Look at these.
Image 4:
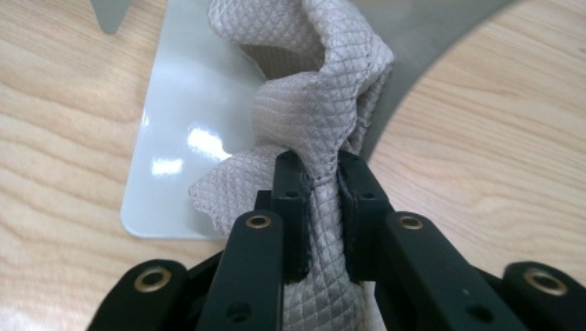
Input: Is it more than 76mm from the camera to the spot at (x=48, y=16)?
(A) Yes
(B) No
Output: A
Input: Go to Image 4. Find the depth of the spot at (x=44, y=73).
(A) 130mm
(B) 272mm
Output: A
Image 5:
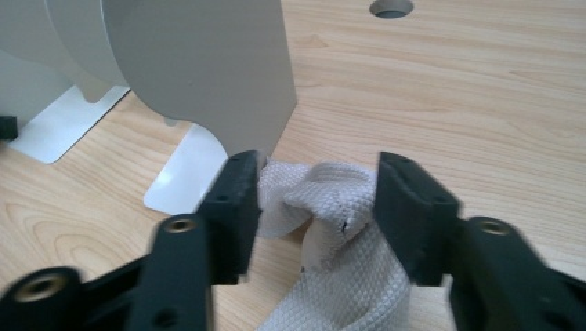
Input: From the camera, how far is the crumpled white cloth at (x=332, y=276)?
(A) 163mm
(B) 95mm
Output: A
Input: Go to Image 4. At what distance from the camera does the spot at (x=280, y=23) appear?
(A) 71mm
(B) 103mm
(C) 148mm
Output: B
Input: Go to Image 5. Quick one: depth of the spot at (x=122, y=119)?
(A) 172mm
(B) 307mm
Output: B
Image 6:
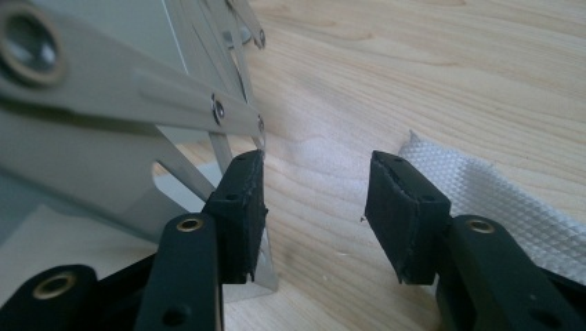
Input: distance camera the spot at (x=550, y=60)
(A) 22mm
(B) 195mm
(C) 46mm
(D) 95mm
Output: B
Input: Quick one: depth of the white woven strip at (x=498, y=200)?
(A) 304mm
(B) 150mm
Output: B
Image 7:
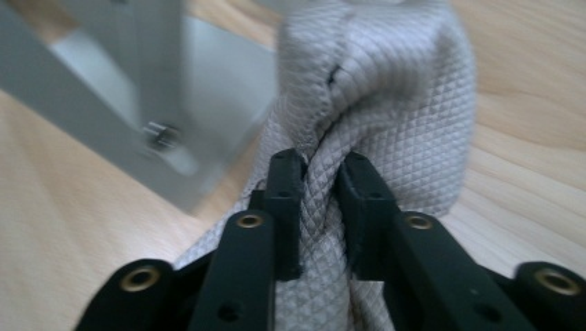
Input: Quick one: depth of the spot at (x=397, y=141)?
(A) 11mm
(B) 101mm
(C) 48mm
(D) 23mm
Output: B
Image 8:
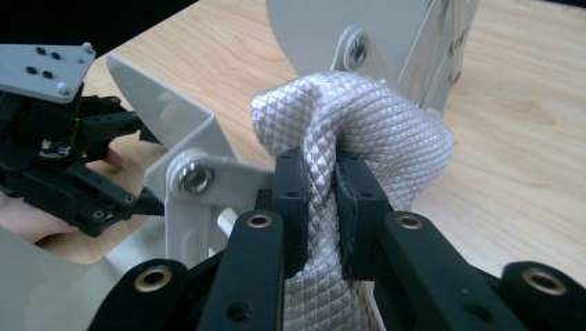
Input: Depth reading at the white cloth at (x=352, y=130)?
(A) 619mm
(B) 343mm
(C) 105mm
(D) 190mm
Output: C
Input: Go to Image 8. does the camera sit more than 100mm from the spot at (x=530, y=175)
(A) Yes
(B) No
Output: A
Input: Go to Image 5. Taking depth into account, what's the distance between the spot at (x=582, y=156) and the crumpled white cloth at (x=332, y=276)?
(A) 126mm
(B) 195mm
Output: B
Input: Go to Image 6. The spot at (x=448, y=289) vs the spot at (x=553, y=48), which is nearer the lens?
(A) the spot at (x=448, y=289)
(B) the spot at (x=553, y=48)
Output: A
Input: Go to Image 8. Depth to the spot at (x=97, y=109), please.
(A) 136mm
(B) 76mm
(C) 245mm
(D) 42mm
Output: C
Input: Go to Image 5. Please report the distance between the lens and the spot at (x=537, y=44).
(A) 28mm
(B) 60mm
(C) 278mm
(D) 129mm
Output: C
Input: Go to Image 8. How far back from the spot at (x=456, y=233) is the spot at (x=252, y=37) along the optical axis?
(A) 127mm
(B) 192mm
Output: B
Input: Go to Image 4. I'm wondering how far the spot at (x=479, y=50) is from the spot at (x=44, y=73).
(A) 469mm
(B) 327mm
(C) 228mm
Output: C
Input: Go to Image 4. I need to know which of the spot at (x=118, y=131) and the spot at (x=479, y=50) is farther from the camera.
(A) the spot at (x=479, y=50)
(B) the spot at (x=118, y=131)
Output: A
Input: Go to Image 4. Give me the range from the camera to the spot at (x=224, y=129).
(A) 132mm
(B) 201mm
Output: A
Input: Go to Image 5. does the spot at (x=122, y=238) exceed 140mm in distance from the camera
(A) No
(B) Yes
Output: B
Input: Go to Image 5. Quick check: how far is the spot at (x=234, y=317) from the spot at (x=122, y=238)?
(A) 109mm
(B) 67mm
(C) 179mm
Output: A
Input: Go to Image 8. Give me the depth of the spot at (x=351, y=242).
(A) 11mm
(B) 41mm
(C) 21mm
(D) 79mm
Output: D
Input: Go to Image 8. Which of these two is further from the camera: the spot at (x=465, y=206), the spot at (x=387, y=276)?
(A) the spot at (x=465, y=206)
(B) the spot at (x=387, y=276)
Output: A
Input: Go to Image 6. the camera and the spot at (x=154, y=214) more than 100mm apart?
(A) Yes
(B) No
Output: B
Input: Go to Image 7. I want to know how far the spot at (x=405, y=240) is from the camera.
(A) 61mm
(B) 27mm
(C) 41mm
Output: A
